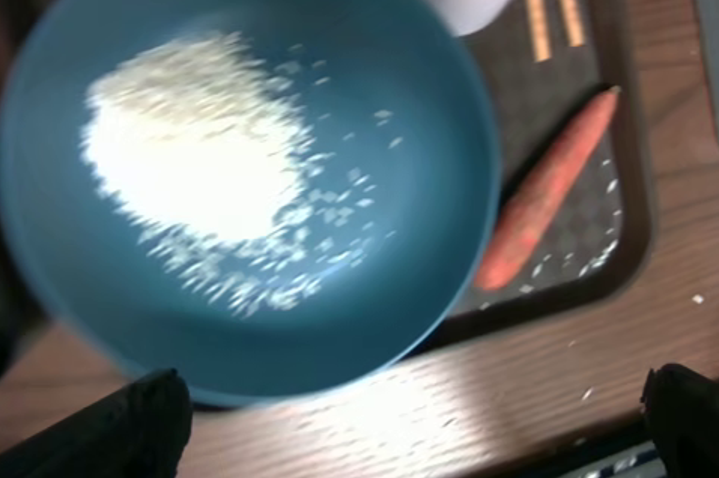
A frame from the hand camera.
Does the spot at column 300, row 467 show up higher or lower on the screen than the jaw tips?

Lower

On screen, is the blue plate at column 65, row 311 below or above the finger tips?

Above

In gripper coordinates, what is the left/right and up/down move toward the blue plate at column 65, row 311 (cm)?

left: 14.1, then down: 4.7

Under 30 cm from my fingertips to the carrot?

Yes

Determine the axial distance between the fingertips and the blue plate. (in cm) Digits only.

8.9

